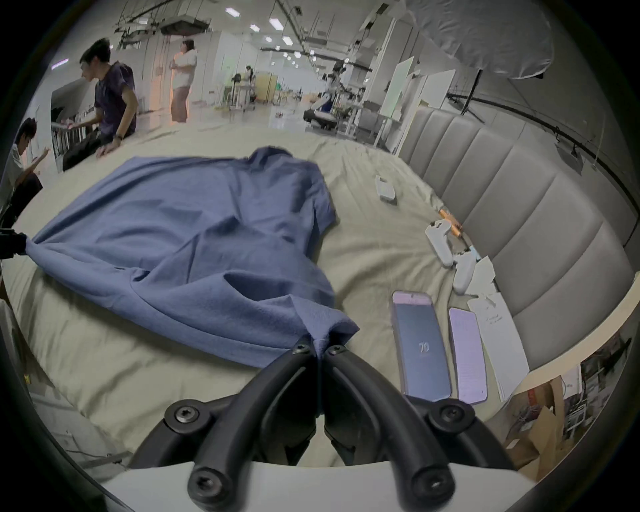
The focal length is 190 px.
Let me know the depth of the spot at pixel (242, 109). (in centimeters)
Approximately 382.9 cm.

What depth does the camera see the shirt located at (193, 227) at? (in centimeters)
23.8 cm or so.

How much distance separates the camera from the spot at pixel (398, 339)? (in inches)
That's 8.1 in.

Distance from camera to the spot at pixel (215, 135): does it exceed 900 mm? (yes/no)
No

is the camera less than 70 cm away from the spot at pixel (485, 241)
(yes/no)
Yes

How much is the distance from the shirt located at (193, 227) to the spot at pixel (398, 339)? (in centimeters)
32.0 cm

